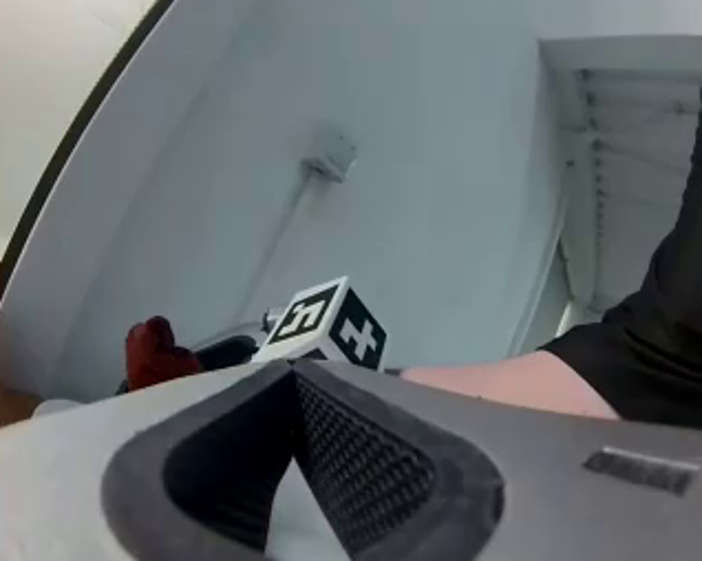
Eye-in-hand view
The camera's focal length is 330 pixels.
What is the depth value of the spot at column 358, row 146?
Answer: Maybe 59.0 centimetres.
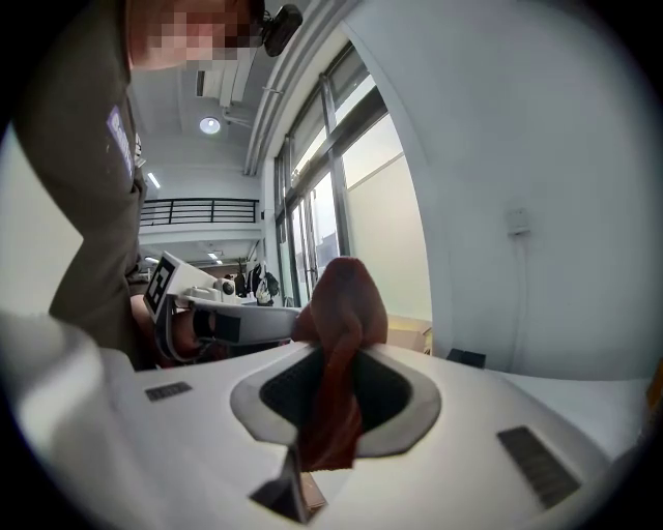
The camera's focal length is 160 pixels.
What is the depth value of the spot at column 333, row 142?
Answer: Maybe 143.9 centimetres.
